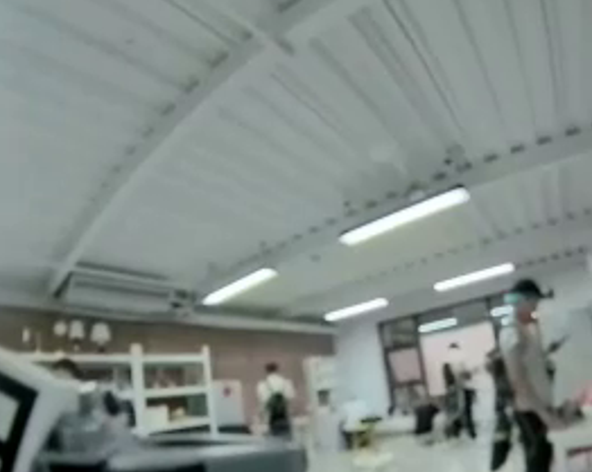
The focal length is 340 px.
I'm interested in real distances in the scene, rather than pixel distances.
The straight-line distance between point (276, 317) and point (199, 427) is 6.9 ft.
In camera coordinates, point (276, 317) has a depth of 18.3 ft.
Relative to the camera, point (199, 427) sits at a depth of 13.7 ft.
Point (150, 317) appears at a camera distance of 16.2 ft.
Looking through the camera, point (249, 66) is about 5.6 ft away.
Point (240, 342) appears at a camera distance of 18.3 ft.
The range from the camera to point (288, 220) is 11.8 ft.
